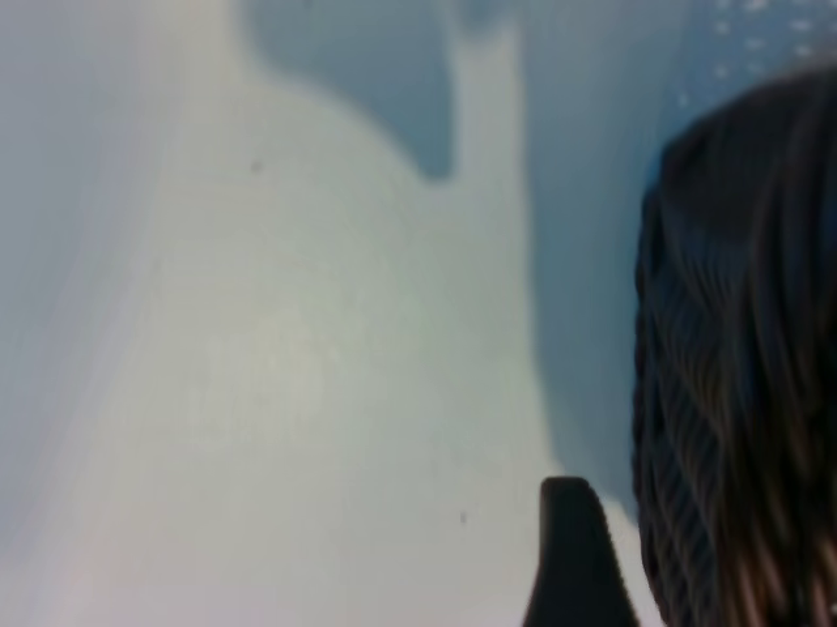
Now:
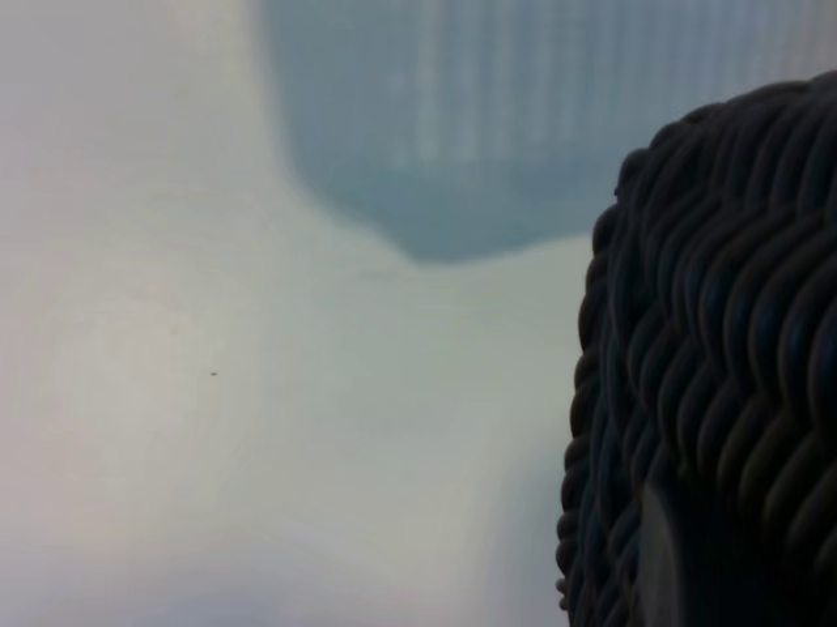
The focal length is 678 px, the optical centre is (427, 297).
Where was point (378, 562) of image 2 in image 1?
out of view
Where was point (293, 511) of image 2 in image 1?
out of view
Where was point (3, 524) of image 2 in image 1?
out of view
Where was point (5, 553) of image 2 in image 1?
out of view
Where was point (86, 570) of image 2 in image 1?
out of view
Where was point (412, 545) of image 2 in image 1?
out of view
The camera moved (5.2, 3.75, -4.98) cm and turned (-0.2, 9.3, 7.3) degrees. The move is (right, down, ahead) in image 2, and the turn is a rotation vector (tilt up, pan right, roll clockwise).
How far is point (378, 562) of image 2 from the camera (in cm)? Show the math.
Same point in image 1: out of view, so can't triangulate
Estimated depth ≈ 32.8 cm
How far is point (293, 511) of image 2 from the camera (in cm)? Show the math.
Same point in image 1: out of view, so can't triangulate
Estimated depth ≈ 29.5 cm
